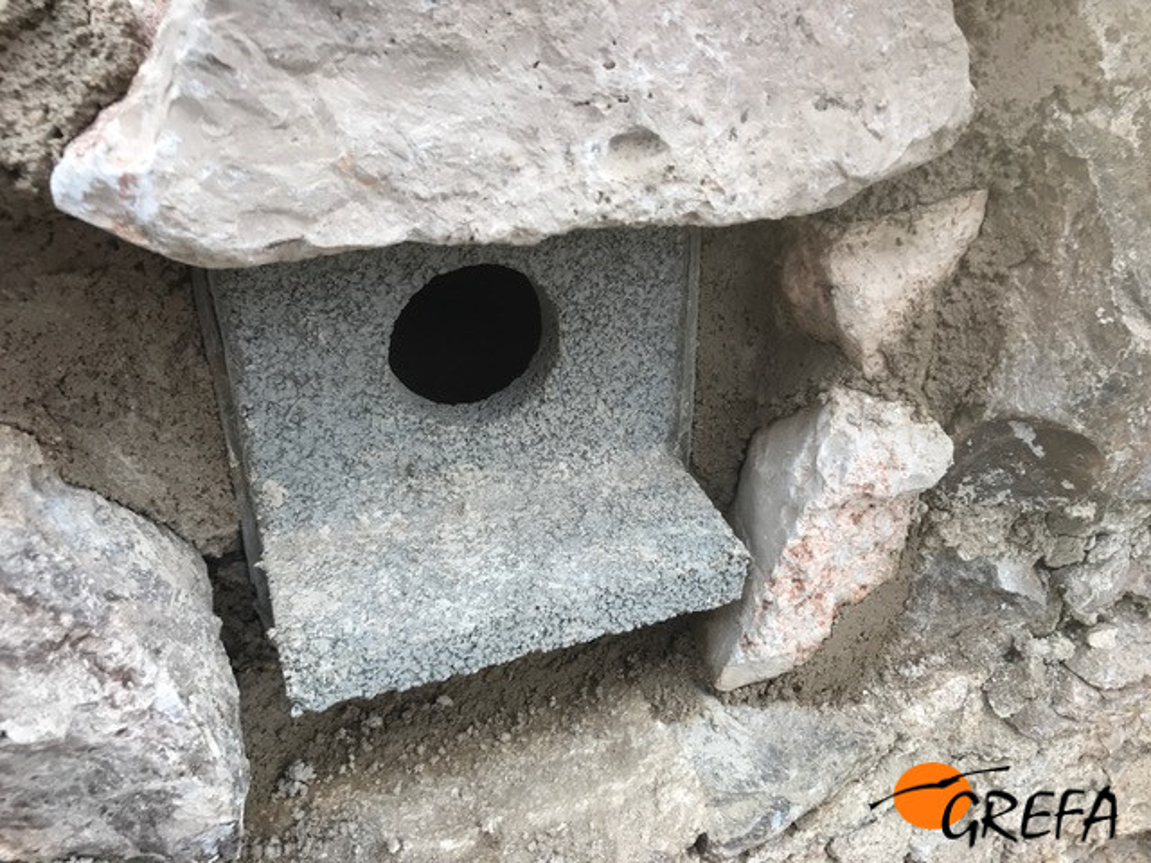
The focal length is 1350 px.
Input: Which sits closer to the camera, the dark circular hole at (466, 335) or the white stone at (819, 525), in this frame?
Output: Should be the white stone.
Input: I'd like the distance from the camera to the point at (606, 603).
Output: Roughly 45.4 cm from the viewpoint.
Input: Can you tell how far the concrete nest box at (466, 452) is from the camera?
Output: I'd say 48.2 cm.
Input: Please report the distance between the lens and the point at (678, 547).
Output: Maybe 46.8 cm.
Input: Camera distance of the point at (373, 459)?
Output: Approximately 46.8 cm.
Input: Estimate, in the real 3D scene, the distance from the dark circular hole at (466, 335) to the white stone at (819, 525).
Output: 19.8 cm
